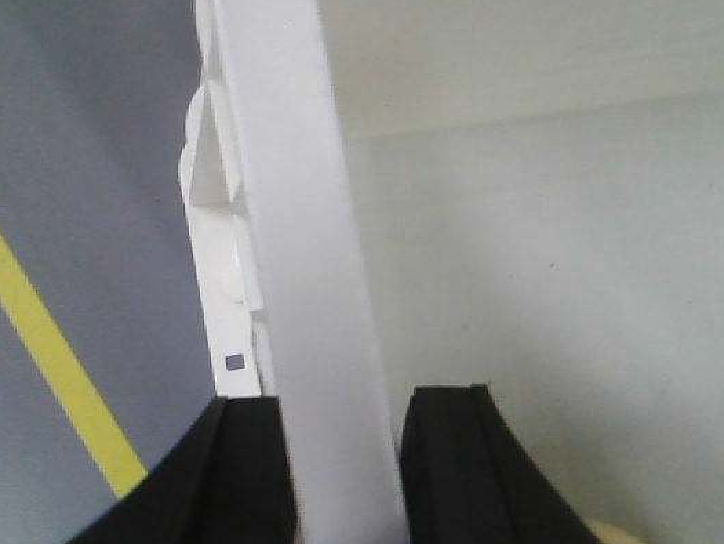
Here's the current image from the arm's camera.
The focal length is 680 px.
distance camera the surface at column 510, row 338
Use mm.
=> 344
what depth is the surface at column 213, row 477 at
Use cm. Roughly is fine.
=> 9
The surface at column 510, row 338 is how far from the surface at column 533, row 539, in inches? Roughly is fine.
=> 11
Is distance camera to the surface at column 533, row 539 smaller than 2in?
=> No
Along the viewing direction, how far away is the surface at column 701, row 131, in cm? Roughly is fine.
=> 38
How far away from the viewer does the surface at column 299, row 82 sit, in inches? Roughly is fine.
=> 4
